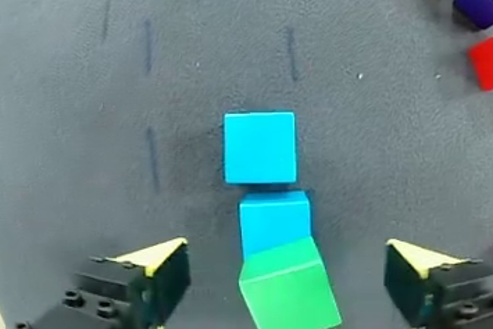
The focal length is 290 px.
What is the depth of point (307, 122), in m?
0.153
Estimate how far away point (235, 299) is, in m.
0.147
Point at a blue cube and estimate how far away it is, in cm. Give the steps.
Position in the image: (258, 138)
Endpoints: (224, 148), (295, 148)
Apparent size = 295 - 224 = 71 px
Actual size ≈ 3.0 cm
Depth = focal length · actual size / apparent size = 290 · 3.0 / 71 = 12.3 cm
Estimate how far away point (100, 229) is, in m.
0.146
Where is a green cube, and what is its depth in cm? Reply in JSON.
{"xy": [282, 282], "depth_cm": 9.2}
